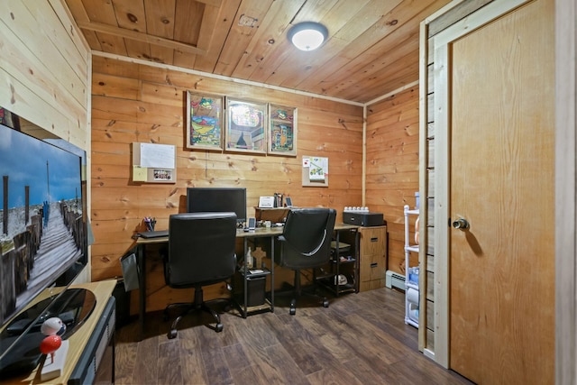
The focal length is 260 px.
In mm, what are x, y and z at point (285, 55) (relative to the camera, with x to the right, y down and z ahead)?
(-29, -1246, 2385)

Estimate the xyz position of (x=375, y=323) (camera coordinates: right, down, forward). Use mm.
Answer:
(766, 1152, 2311)

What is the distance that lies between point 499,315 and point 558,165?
0.85 metres

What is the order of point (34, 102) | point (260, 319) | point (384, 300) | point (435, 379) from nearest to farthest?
1. point (34, 102)
2. point (435, 379)
3. point (260, 319)
4. point (384, 300)

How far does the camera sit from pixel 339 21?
191 centimetres

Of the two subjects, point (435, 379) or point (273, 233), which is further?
point (273, 233)

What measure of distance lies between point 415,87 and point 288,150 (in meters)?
1.58

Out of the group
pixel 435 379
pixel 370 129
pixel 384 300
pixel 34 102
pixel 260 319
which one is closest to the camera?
pixel 34 102

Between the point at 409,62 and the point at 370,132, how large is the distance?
3.69ft

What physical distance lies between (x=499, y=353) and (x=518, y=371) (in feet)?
0.31

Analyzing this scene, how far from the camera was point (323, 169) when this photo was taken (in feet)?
11.0

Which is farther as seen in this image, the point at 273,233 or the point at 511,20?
the point at 273,233

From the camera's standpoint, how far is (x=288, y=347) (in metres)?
1.94

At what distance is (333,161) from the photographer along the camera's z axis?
11.2ft

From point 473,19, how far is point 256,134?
2.06m

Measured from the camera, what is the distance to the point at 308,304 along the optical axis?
2.68 metres

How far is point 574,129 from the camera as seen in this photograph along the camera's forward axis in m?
1.12

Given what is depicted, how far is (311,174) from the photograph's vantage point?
327cm

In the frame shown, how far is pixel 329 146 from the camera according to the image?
341 cm

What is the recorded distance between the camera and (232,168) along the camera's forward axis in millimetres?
2846

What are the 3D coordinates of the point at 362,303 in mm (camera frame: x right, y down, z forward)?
(770, 1148, 2715)

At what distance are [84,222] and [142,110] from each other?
1381mm
